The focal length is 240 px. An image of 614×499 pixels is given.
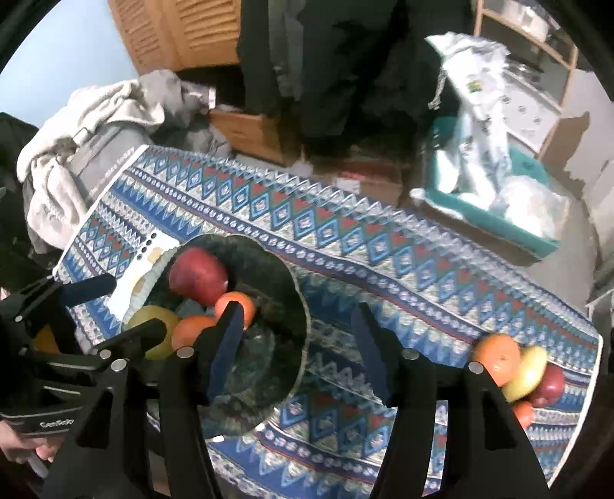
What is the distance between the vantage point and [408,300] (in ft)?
0.819

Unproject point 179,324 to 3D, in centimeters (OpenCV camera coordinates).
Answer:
(-12.6, 8.3, 22.4)

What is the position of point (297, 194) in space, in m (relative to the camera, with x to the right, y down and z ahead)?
(0.001, -0.077, 0.334)

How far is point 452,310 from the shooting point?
24.5 centimetres

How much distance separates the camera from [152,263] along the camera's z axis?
12.77 inches

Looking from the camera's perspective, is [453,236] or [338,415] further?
[453,236]

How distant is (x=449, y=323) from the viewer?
240mm

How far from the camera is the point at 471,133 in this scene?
31.4 cm

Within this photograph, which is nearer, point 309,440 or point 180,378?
point 180,378

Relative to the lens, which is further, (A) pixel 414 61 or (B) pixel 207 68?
(B) pixel 207 68

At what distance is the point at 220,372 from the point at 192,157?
1.398ft

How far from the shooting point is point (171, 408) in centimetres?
5.0

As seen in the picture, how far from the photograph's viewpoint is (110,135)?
1.232ft

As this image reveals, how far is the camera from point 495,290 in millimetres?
237

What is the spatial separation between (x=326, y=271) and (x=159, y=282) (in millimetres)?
244

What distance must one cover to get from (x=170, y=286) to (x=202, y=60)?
0.735m

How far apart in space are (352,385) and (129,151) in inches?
25.50

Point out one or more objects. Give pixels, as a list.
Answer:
- red apple (552,383)
- yellow fruit (525,373)
